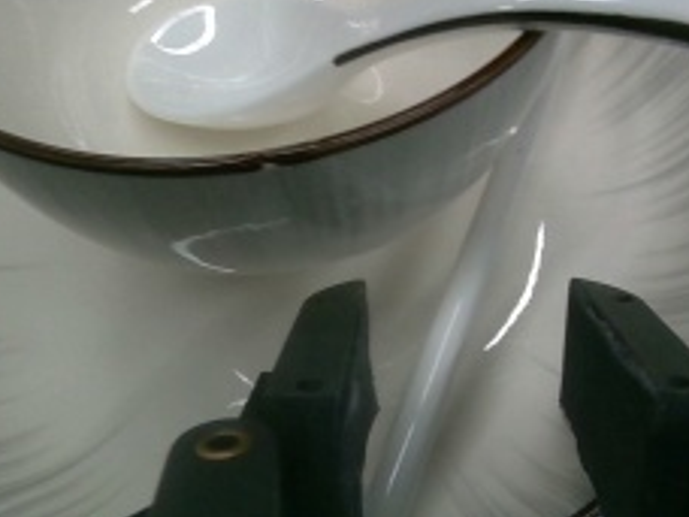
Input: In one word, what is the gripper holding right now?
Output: Nothing
Input: From where this photo was taken, how far away is the spot at pixel (231,164)?
Output: 3.2 in
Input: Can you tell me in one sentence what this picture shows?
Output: A dark two-fingered gripper is open over a glossy pale surface, near a brown-rimmed bowl with a white spoon resting in it and a pale, slender rod-like object.
Input: Please give distance of the point near (67,385) from the spot at pixel (403,28).
Output: 3.9 in
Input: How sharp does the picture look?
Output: Rather soft and slightly blurry
Input: So how far is the spot at pixel (376,273) from the spot at pixel (19,149)?
Output: 3.2 in
